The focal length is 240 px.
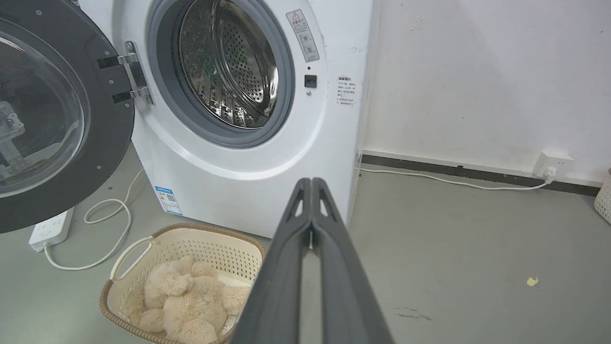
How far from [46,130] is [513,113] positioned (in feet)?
4.173

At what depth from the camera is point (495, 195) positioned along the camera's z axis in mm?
890

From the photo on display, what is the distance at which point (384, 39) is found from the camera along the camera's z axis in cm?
80.6

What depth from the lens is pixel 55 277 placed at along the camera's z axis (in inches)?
25.03

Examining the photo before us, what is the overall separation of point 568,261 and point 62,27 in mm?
1315

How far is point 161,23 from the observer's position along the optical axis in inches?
18.31

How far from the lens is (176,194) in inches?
28.45

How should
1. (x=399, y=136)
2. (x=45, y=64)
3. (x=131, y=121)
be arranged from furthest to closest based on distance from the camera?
(x=399, y=136) > (x=131, y=121) > (x=45, y=64)

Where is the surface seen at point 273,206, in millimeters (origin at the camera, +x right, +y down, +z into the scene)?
(-82, 88, 617)

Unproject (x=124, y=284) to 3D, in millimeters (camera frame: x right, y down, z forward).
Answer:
(-383, 239, 493)

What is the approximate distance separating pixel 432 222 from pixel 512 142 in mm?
444

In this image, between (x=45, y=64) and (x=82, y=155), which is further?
(x=82, y=155)

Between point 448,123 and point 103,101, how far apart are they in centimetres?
104.3

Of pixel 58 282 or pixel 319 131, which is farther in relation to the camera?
pixel 58 282

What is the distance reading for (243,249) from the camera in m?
0.572

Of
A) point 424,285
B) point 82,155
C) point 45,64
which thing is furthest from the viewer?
point 424,285

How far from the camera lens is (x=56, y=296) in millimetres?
589

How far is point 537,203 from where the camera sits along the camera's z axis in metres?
0.841

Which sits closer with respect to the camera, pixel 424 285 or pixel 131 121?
pixel 131 121

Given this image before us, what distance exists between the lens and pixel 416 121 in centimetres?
92.6

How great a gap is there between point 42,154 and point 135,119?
0.213 metres

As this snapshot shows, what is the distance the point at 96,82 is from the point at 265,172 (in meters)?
0.389

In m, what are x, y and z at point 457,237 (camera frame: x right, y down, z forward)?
(0.473, 0.204, 0.736)
